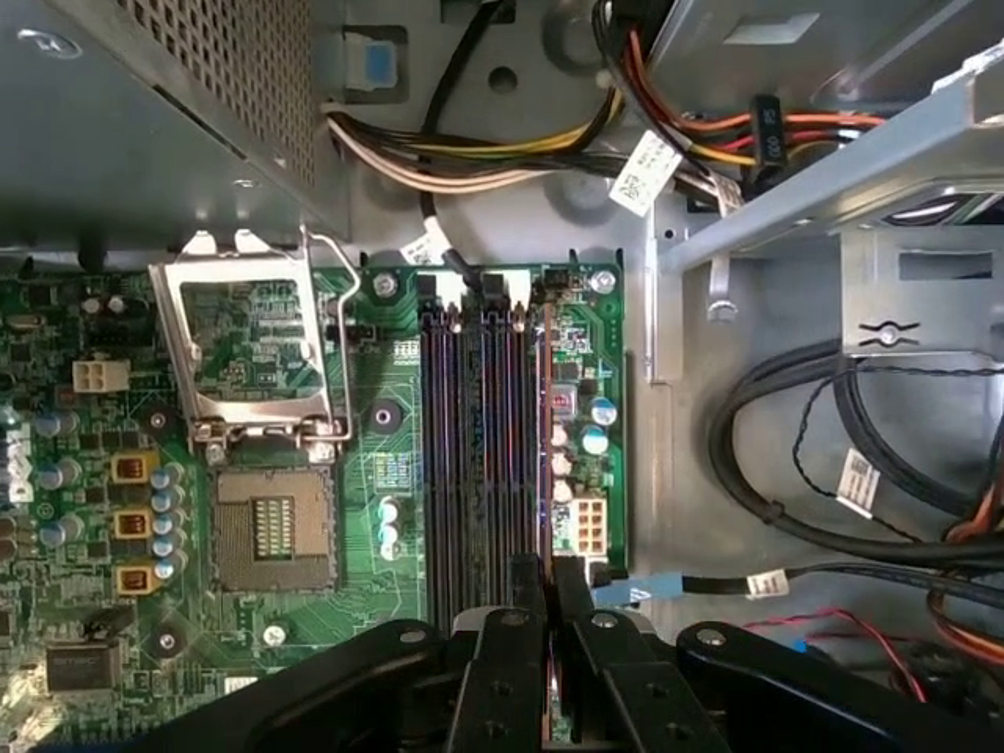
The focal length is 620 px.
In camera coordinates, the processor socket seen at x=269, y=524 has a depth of 207 mm.
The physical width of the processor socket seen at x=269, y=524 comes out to 39 mm.
